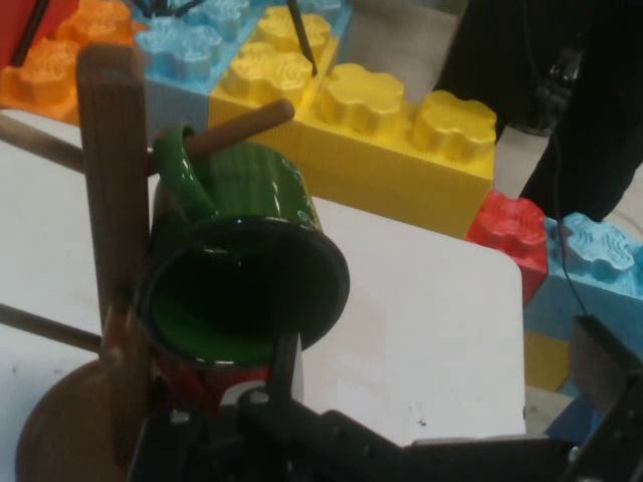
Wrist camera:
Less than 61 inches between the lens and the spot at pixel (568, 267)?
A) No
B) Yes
B) Yes
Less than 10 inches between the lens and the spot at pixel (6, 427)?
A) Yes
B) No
B) No
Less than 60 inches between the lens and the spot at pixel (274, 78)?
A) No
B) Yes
B) Yes
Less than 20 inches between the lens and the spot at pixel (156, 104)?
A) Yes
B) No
B) No
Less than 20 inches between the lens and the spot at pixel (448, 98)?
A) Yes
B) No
B) No
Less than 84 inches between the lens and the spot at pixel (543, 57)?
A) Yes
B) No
A) Yes
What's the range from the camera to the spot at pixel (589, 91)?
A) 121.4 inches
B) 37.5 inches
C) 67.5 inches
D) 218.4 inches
B) 37.5 inches
